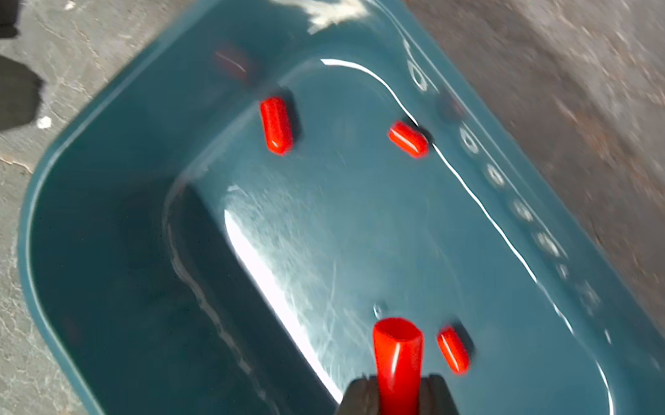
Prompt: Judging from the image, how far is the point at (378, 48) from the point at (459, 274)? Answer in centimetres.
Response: 10.3 centimeters

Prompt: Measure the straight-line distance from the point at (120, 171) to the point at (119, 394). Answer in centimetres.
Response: 7.9 centimeters

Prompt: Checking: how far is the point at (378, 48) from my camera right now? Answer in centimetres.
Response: 18.5 centimeters

